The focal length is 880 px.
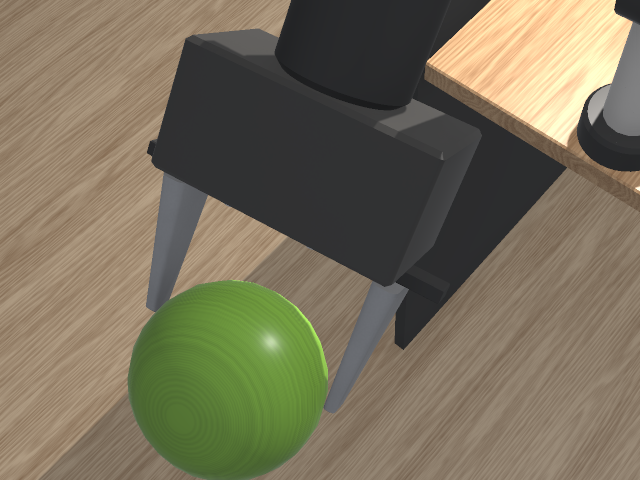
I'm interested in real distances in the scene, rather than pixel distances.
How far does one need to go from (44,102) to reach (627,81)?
1400 millimetres

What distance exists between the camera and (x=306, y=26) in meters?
0.281

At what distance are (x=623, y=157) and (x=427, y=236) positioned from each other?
546 mm

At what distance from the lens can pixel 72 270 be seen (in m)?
1.645

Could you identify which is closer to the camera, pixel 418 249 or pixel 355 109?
pixel 355 109

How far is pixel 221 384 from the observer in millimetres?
314

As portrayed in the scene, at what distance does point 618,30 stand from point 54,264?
113.1cm

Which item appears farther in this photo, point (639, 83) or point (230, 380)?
point (639, 83)

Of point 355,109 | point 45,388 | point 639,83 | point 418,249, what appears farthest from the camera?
point 45,388

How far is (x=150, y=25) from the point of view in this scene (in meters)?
1.949

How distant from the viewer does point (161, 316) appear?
336mm

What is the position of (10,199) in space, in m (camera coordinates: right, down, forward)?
(-0.611, -0.080, 1.735)

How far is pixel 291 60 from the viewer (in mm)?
287

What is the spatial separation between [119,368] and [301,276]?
361 mm

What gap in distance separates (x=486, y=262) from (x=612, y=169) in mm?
793

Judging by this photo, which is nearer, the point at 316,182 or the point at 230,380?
the point at 316,182

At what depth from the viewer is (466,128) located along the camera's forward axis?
12.22 inches

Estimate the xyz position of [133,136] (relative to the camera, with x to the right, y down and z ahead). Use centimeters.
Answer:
(-38.1, -21.1, 179.5)

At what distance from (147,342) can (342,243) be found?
91mm

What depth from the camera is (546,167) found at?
1563mm

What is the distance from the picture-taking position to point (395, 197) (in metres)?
0.281

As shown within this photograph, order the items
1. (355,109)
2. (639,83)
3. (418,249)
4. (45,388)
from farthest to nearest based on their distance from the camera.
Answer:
(45,388), (639,83), (418,249), (355,109)

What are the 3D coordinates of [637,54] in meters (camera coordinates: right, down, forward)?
(0.260, -0.152, 0.719)
